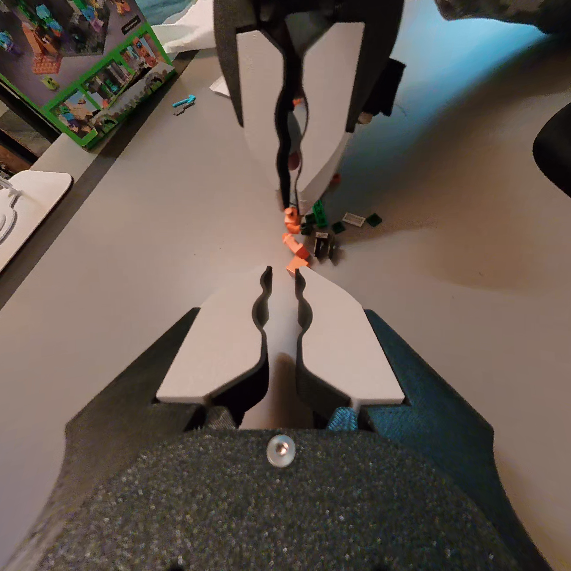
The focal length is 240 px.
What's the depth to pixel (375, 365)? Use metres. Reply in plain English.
The range from the camera to pixel (375, 365) is 0.072 m.
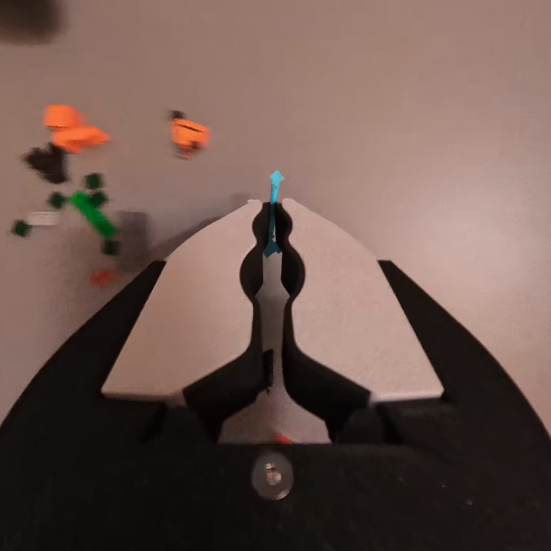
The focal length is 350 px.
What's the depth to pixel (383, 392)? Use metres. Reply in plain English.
The range from the camera to pixel (383, 392) is 0.068 m.
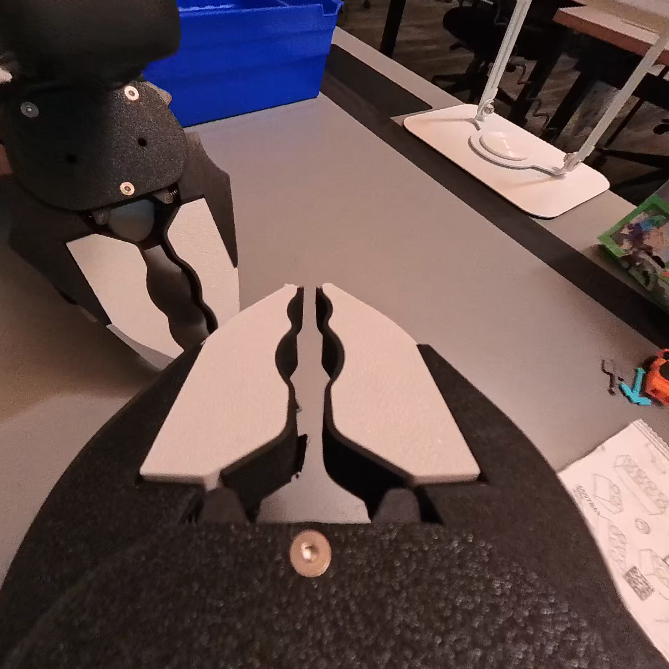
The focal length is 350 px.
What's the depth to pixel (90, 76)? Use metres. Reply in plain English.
The range from the camera to pixel (90, 76) is 0.084 m.
